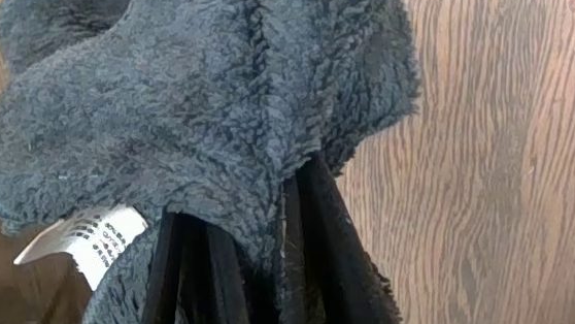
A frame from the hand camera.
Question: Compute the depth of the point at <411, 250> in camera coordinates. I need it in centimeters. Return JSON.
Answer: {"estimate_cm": 52.5}

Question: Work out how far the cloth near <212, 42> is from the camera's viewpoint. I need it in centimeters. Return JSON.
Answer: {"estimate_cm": 10.9}

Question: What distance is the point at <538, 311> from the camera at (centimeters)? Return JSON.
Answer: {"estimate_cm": 56.6}

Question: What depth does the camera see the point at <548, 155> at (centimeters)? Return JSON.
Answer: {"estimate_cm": 50.3}

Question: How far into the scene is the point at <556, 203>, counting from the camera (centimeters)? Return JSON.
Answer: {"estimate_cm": 52.2}

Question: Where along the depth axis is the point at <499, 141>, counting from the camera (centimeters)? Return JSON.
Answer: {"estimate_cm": 49.2}

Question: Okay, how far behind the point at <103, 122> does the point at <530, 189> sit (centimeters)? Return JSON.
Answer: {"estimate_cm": 40.3}

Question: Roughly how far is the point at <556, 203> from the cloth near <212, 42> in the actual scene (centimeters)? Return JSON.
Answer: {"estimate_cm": 46.6}

